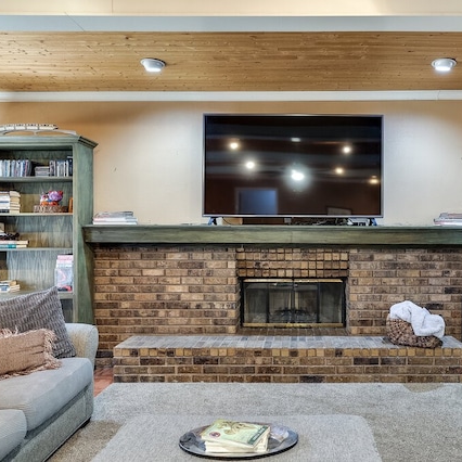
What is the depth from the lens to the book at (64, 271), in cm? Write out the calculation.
Edges: (63, 254), (63, 291)
Actual span parallel to the image plane ≈ 31.5 cm
Apparent span = 291 - 254 = 37 px
Focal length ≈ 470 px
Depth = focal length · actual span / apparent span = 470 · 31.5 / 37 = 400.1 cm
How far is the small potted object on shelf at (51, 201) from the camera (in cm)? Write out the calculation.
Edges: (33, 206), (68, 206)
Actual span parallel to the image plane ≈ 30.0 cm
Apparent span = 68 - 33 = 35 px
Depth = focal length · actual span / apparent span = 470 · 30.0 / 35 = 402.9 cm
